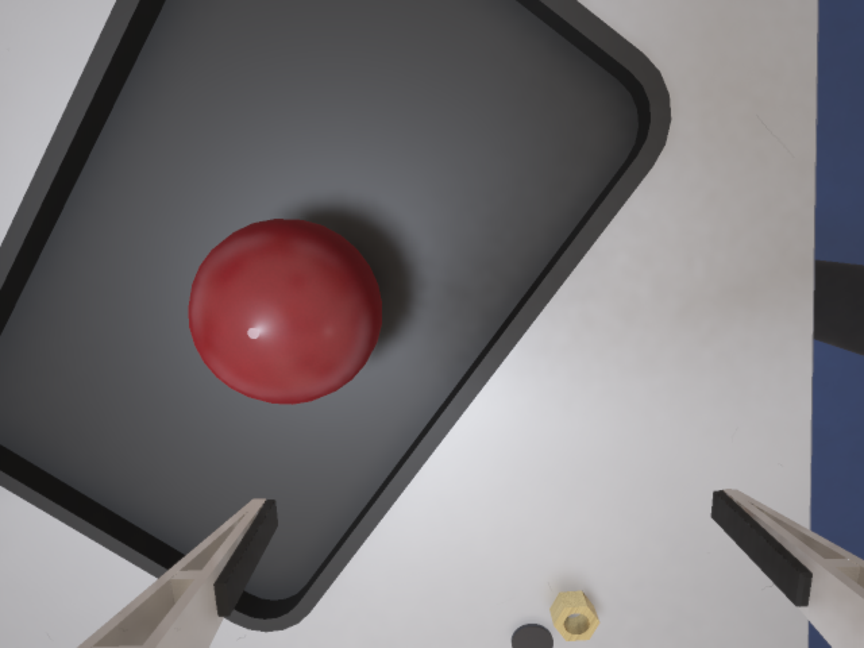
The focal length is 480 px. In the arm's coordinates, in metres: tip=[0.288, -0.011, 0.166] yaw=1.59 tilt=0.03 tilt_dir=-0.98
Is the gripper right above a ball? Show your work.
Ball: pixel (285, 311)
Spot straight below the gripper: (470, 355)
Offset right in the picture ≈ -0.057 m
Offset up in the picture ≈ 0.033 m
Picture right, in the arm's axes = (cos(yaw), sin(yaw)) = (cos(1.59), sin(1.59)) = (-0.019, 1.000)
Picture up, in the arm's axes = (-sin(yaw), cos(yaw)) = (-1.000, -0.019)
Move = offset right × picture right + offset up × picture up = -0.057 × (-0.019, 1.000) + 0.033 × (-1.000, -0.019) = (-0.032, -0.058) m
New position = tip + move = (0.288, -0.011) + (-0.032, -0.058) = (0.256, -0.069) m
Length of the move = √((-0.032)² + (-0.058)²) = 0.066 m
Lined up (within 0.02 m)? 0.066 ≥ 0.02, so no
